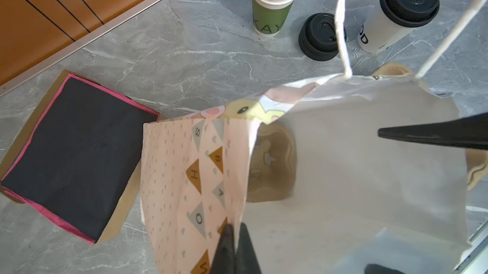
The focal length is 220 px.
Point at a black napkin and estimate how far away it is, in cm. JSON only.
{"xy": [75, 149], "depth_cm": 37.3}
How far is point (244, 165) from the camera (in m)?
0.084
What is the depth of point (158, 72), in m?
0.454
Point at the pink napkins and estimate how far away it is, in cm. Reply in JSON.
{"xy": [44, 212], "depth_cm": 34.4}
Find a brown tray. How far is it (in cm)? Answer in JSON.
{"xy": [122, 203], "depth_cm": 35.1}
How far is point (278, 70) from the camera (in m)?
0.453
